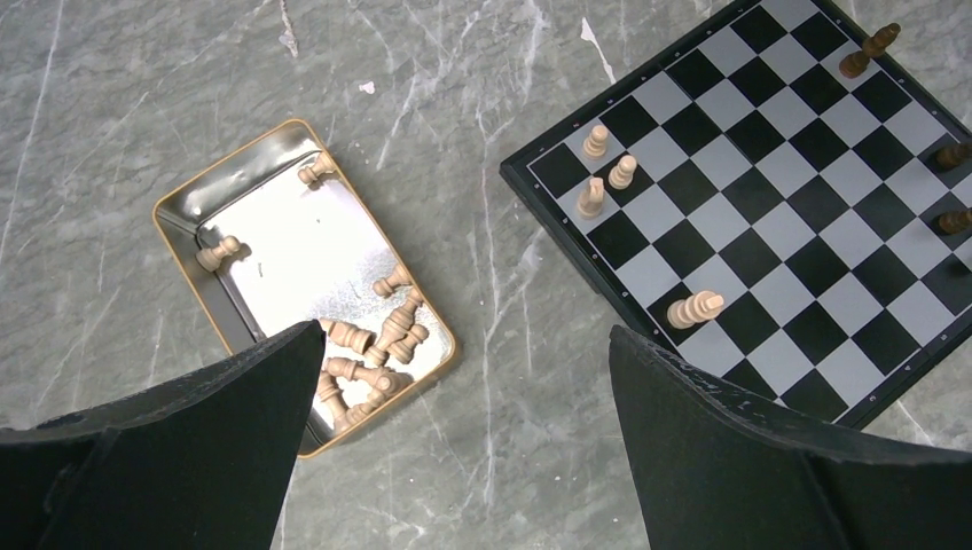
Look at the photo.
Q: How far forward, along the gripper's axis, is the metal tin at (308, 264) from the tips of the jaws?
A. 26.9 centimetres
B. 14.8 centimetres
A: B. 14.8 centimetres
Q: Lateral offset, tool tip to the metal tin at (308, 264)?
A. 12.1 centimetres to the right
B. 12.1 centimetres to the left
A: B. 12.1 centimetres to the left
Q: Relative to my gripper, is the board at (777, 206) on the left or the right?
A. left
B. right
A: B. right
